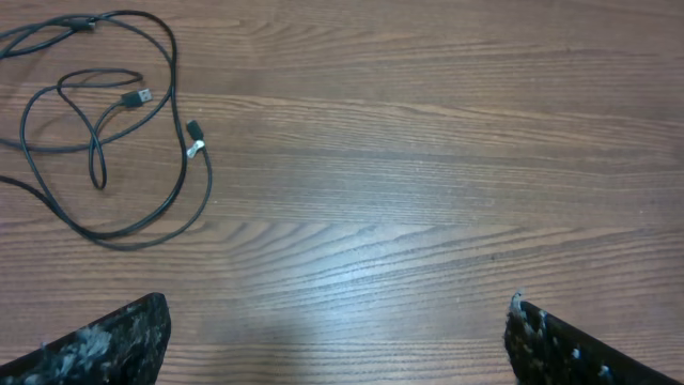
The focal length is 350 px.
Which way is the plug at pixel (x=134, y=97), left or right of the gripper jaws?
left
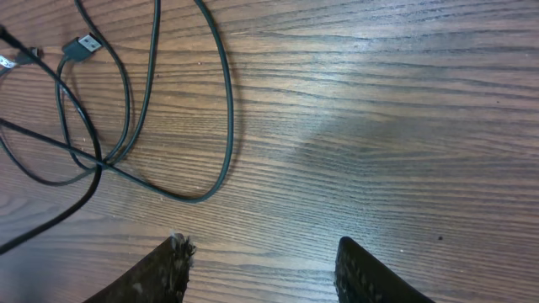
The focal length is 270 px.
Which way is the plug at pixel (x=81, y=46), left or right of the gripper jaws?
left
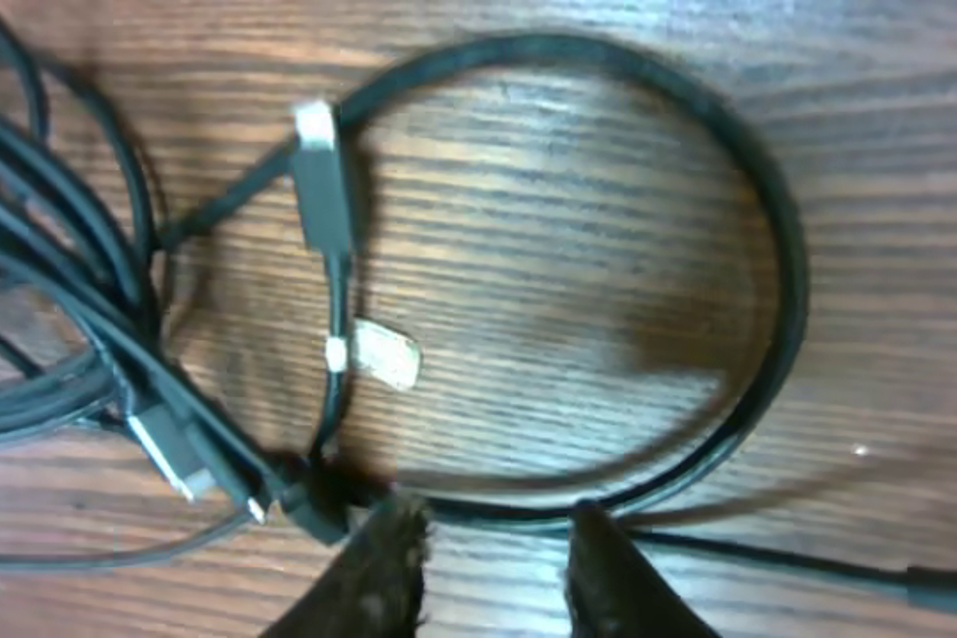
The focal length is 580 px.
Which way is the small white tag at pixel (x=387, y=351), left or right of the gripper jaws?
left
